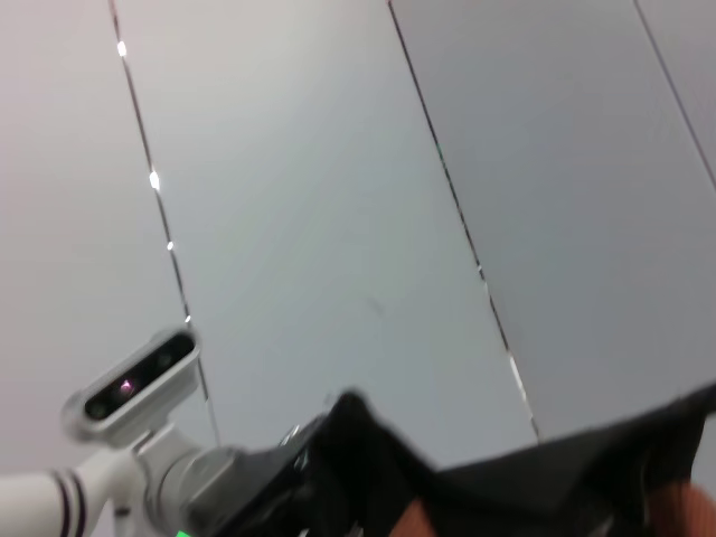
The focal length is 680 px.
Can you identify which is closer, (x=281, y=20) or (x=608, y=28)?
(x=608, y=28)

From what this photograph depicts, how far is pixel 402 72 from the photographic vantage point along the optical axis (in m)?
0.996

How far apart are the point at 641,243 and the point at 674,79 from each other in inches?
6.81

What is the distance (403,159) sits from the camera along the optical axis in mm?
970

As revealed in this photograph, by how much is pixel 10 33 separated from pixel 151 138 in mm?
218

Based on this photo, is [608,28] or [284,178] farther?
[284,178]

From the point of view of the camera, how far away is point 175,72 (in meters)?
0.914

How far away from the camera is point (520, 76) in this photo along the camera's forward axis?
0.843 metres

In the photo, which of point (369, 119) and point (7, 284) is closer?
point (7, 284)

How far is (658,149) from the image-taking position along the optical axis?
710 millimetres

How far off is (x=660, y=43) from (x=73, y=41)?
70.8 cm

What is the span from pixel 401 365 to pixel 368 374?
47 mm

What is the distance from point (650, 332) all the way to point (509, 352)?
0.738 feet

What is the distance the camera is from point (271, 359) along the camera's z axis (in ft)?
2.803

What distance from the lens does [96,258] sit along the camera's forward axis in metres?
0.829

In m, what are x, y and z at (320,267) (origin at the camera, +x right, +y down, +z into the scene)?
(-0.059, -0.003, 0.903)

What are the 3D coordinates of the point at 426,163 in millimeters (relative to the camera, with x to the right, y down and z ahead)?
(89, -154, 979)

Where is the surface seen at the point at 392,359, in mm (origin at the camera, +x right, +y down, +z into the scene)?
(36, 119, 898)

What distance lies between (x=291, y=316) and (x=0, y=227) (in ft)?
1.176

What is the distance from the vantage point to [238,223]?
0.889 m

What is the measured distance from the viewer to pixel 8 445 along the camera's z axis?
747mm
